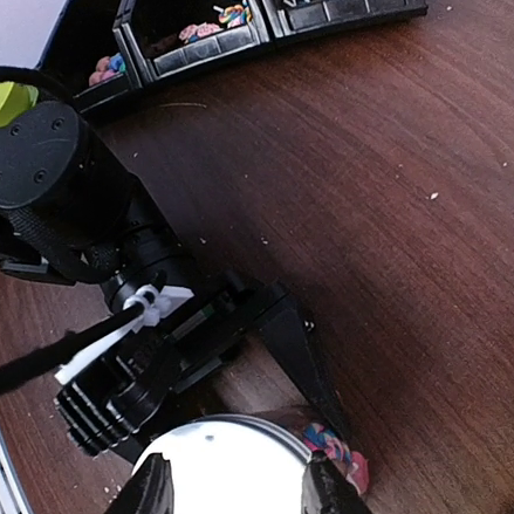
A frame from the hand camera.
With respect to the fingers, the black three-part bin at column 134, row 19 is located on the left.
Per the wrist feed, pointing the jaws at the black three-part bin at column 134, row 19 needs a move up.
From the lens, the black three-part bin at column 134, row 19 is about 299 millimetres away.
